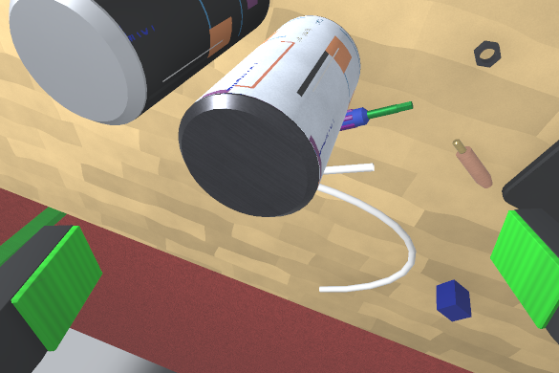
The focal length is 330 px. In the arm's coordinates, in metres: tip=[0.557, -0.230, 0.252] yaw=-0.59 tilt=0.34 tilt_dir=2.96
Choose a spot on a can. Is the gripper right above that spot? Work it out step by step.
Can: pixel (273, 120)
Where the gripper would land: (373, 41)
Error right in the picture ≈ -0.024 m
Error up in the picture ≈ 0.007 m (measured parallel to the ground, though from here the point appears below the landing spot)
Picture right, in the arm's axes = (cos(yaw), sin(yaw)) = (cos(-0.59), sin(-0.59)) = (0.831, -0.556)
Picture up, in the arm's axes = (-sin(yaw), cos(yaw)) = (0.556, 0.831)
Move = error right × picture right + error up × picture up = -0.024 × (0.831, -0.556) + 0.007 × (0.556, 0.831) = (-0.016, 0.019) m
Target = tip + move = (0.557, -0.230) + (-0.016, 0.019) = (0.541, -0.211) m
Length of the move = √((-0.016)² + 0.019²) = 0.025 m
Lined up (within 0.02 m)? 0.025 ≥ 0.02, so no
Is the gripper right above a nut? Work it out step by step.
Nut: pixel (491, 59)
Where the gripper would land: (373, 41)
Error right in the picture ≈ 0.071 m
Error up in the picture ≈ -0.003 m
Picture right, in the arm's axes = (cos(yaw), sin(yaw)) = (cos(-0.59), sin(-0.59)) = (0.831, -0.556)
Picture up, in the arm's axes = (-sin(yaw), cos(yaw)) = (0.556, 0.831)
Move = error right × picture right + error up × picture up = 0.071 × (0.831, -0.556) + (-0.003) × (0.556, 0.831) = (0.057, -0.042) m
Target = tip + move = (0.557, -0.230) + (0.057, -0.042) = (0.614, -0.272) m
Length of the move = √(0.057² + (-0.042)²) = 0.071 m
Lined up (within 0.02 m)? 0.071 ≥ 0.02, so no
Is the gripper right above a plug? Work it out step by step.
Plug: pixel (472, 164)
Where the gripper would land: (373, 41)
Error right in the picture ≈ 0.080 m
Error up in the picture ≈ -0.075 m
Picture right, in the arm's axes = (cos(yaw), sin(yaw)) = (cos(-0.59), sin(-0.59)) = (0.831, -0.556)
Picture up, in the arm's axes = (-sin(yaw), cos(yaw)) = (0.556, 0.831)
Move = error right × picture right + error up × picture up = 0.080 × (0.831, -0.556) + (-0.075) × (0.556, 0.831) = (0.025, -0.107) m
Target = tip + move = (0.557, -0.230) + (0.025, -0.107) = (0.582, -0.337) m
Length of the move = √(0.025² + (-0.107)²) = 0.110 m
Lined up (within 0.02 m)? 0.110 ≥ 0.02, so no
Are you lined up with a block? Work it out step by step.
Block: pixel (453, 300)
Where the gripper would land: (373, 41)
Error right in the picture ≈ 0.107 m
Error up in the picture ≈ -0.227 m
Picture right, in the arm's axes = (cos(yaw), sin(yaw)) = (cos(-0.59), sin(-0.59)) = (0.831, -0.556)
Picture up, in the arm's axes = (-sin(yaw), cos(yaw)) = (0.556, 0.831)
Move = error right × picture right + error up × picture up = 0.107 × (0.831, -0.556) + (-0.227) × (0.556, 0.831) = (-0.037, -0.248) m
Target = tip + move = (0.557, -0.230) + (-0.037, -0.248) = (0.520, -0.478) m
Length of the move = √((-0.037)² + (-0.248)²) = 0.251 m
Lined up (within 0.02 m)? 0.251 ≥ 0.02, so no
